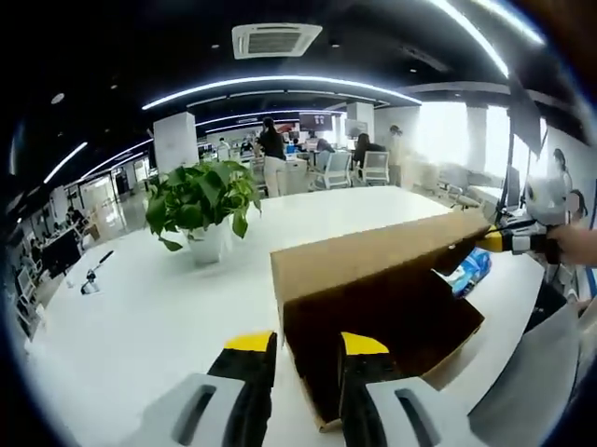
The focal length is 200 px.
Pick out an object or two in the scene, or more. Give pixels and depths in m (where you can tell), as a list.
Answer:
- brown cardboard shoe box [392, 326]: 0.320 m
- small stand [90, 279]
- potted plant [202, 210]: 0.424 m

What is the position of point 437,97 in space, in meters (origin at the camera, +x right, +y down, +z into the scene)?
(3.230, -3.644, 3.069)

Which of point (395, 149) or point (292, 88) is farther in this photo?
point (292, 88)

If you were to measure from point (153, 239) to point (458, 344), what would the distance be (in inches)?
44.63

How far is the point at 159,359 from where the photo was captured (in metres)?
0.251

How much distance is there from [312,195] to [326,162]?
1.769 metres

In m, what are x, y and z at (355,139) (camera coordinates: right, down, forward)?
(0.931, -2.008, 3.349)

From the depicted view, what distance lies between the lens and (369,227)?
0.701m

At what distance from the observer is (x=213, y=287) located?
1.485 feet

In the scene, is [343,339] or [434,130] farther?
[434,130]

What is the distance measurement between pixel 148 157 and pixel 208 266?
18.883ft

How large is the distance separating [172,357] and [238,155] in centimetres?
547.0

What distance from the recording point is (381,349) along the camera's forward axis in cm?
8.1

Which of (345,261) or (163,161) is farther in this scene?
(163,161)

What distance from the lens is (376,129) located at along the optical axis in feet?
17.424

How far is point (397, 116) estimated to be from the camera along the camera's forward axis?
14.732 ft

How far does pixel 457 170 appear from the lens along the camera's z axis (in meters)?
3.143

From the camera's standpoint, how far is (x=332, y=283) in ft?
0.400
